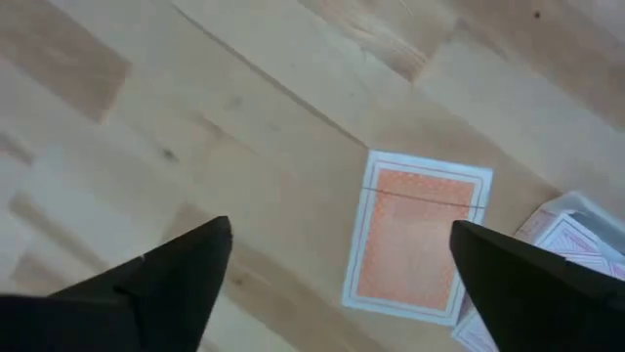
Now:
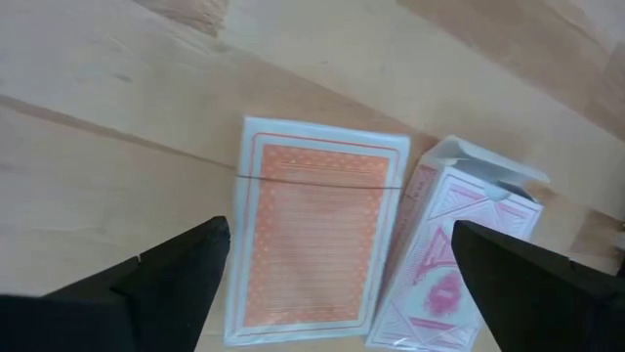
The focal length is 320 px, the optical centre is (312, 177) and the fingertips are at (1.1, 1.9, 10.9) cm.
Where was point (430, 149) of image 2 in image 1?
[553, 198]
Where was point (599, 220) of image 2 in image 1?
out of view
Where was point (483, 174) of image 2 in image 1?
[602, 233]
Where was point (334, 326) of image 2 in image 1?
[425, 311]
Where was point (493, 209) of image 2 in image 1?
[606, 267]
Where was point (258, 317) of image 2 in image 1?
[367, 289]
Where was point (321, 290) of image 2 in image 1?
[416, 279]
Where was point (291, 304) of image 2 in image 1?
[392, 285]
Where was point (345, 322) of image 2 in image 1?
[434, 310]
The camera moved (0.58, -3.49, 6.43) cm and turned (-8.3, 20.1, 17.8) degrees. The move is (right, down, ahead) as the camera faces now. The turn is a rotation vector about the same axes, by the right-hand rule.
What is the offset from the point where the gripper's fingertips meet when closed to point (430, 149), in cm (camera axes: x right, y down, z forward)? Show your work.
Same point in image 1: (553, 198)
Lens distortion: small
With the camera's turn undone = (553, 198) rotated by (8.3, -20.1, -17.8) degrees = (402, 104)
Parallax in y = 104 - 149 = -45 px
Pixels from centre = 104 - 177 = -73 px
Depth = (focal length · move down - pixels from centre · move ahead) / parallax = (320 · (-3.49) - (-73) · 6.43) / (-45) = (-1116.8 - (-469.39)) / (-45) = -647.41 / (-45) = 14.4 cm
Right of the camera = (x - centre x) · depth / focal length = (430 - 312) · 14.4 / 320 = 5.3 cm
Down from the camera = (y - centre y) · depth / focal length = (149 - 177) · 14.4 / 320 = -1.3 cm
Offset = (right, down, depth) - fingertips = (5.3, -1.3, 14.4) - (1.1, 1.9, 10.9) = (4.2, -3.2, 3.5) cm
Would closing now pinch that exact spot? no
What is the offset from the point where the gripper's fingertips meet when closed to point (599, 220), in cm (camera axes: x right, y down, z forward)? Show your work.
Same point in image 1: out of view, so can't triangulate
Estimated depth ≈ 20.6 cm
Right of the camera ≈ 18.7 cm
Down from the camera ≈ 2.8 cm
Offset = (right, down, depth) - fingertips = (18.7, 2.8, 20.6) - (1.1, 1.9, 10.9) = (17.6, 0.9, 9.7) cm
Would closing now pinch that exact spot? no
